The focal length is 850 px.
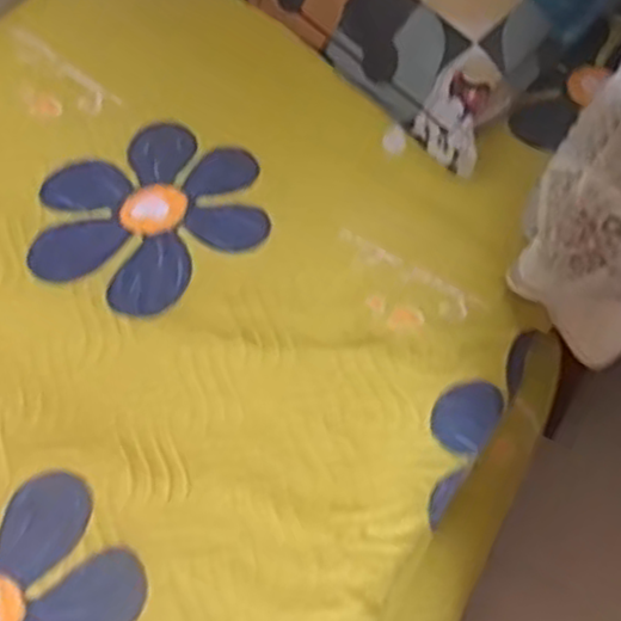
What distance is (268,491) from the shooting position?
929 millimetres

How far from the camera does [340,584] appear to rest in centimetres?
87.2

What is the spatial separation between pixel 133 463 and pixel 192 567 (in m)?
0.135

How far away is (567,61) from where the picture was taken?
3.915 ft

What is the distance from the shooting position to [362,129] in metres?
1.149

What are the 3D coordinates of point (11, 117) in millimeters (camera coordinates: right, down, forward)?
(-408, -264, 1157)

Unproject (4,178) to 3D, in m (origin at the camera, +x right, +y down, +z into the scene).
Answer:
(-0.399, -0.173, 1.115)

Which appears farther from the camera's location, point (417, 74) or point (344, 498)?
point (417, 74)

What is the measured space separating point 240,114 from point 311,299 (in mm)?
306

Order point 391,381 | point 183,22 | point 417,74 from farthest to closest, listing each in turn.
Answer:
point 183,22 > point 417,74 > point 391,381

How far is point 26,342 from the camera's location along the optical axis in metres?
1.034

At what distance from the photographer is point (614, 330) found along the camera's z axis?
1.046m

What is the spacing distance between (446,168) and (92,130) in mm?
482

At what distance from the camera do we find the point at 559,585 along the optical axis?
192.4 cm

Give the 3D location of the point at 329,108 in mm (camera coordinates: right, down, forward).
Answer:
(26, -283, 1169)

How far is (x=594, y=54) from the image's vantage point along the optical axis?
3.903ft

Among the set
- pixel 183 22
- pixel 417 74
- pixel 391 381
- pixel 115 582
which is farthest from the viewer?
pixel 183 22

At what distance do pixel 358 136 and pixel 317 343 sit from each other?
30.7cm

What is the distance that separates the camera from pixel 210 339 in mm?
1025

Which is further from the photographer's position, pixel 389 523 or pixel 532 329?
pixel 532 329

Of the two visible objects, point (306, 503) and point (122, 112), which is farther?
point (122, 112)

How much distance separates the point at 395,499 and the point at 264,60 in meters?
0.649

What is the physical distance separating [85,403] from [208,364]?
0.474 ft
